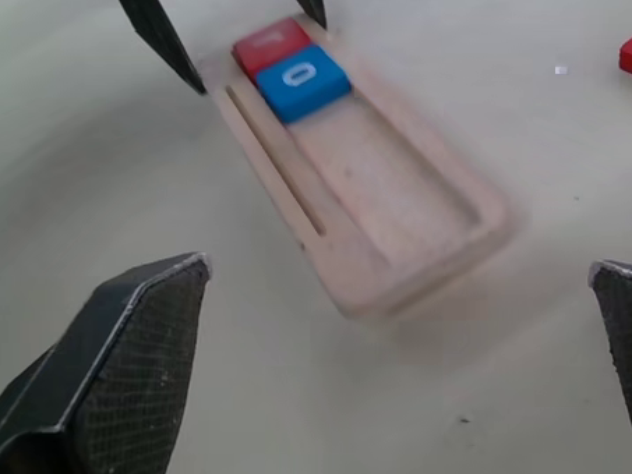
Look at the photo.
### Depth to the point at (140, 374), please. (in inches) Return JSON.
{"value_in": 2.8}

### Depth to the point at (325, 179), please. (in inches) Return JSON.
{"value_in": 8.8}

### Depth to the point at (318, 257), please. (in inches) Return JSON.
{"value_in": 7.8}

### Depth to the point at (387, 200), please. (in inches) Return JSON.
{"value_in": 8.1}

### Depth to the point at (336, 218), please. (in inches) Return JSON.
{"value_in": 8.2}

### Depth to the point at (493, 251), please. (in inches) Return JSON.
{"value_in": 7.0}

### Compute the depth of the point at (539, 257) in camera coordinates. (in inches) Return JSON.
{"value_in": 6.8}

### What's the straight distance from the point at (318, 257) over to the point at (336, 218) in inches? Return JSON.
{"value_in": 0.7}

